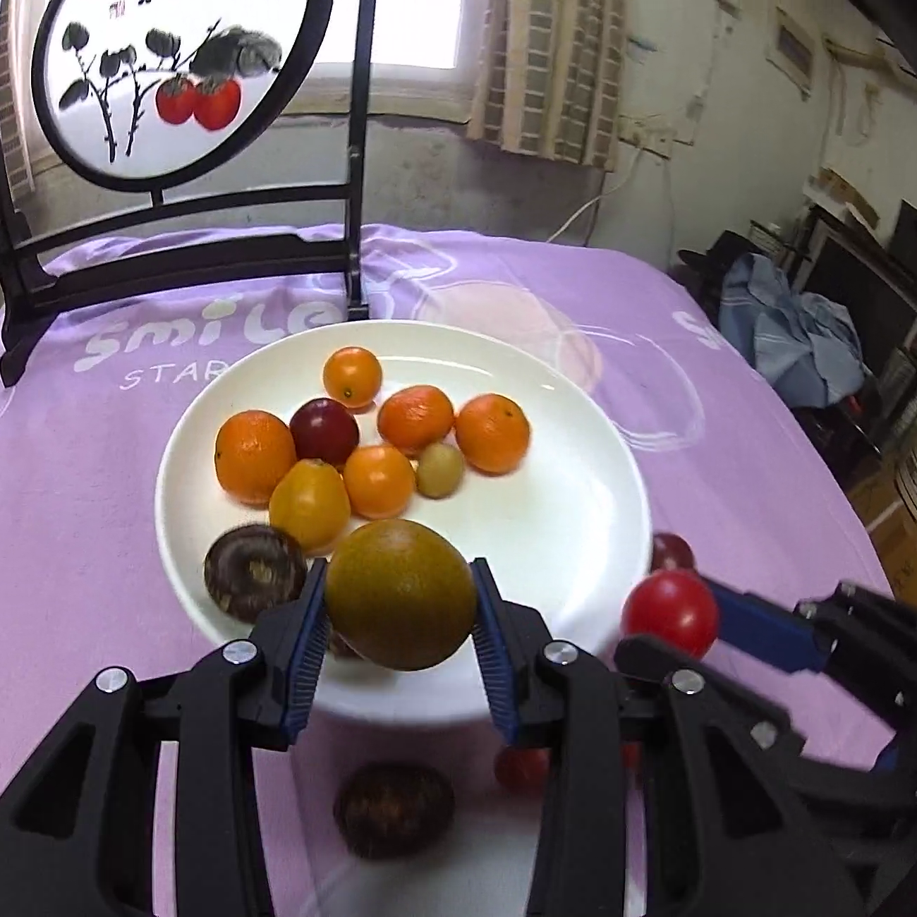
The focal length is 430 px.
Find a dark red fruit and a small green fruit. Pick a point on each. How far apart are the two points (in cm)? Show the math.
Dark red fruit: pixel (324, 431), depth ≈ 21.6 cm
Small green fruit: pixel (441, 470), depth ≈ 21.9 cm
Gap across the image ≈ 6.2 cm
Depth gap = 21.9 - 21.6 = 0.3 cm
Straight-line distance = √(gap across the image² + depth gap²) = √(6.2² + 0.3²) = 6.2 cm
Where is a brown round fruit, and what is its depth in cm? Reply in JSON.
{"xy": [254, 572], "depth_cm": 16.5}
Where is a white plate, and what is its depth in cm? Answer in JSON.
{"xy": [582, 508], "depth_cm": 23.0}
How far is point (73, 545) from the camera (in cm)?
19.2
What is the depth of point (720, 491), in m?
0.251
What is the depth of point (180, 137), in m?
0.232
